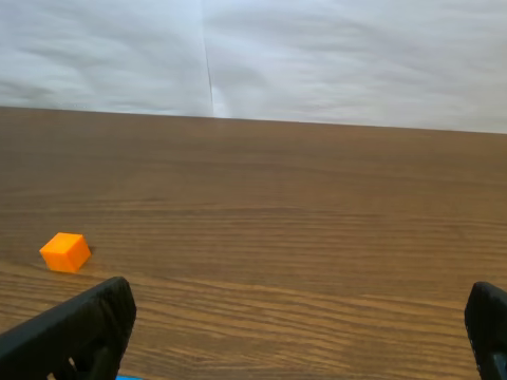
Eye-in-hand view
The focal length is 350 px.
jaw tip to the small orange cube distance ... 309 millimetres
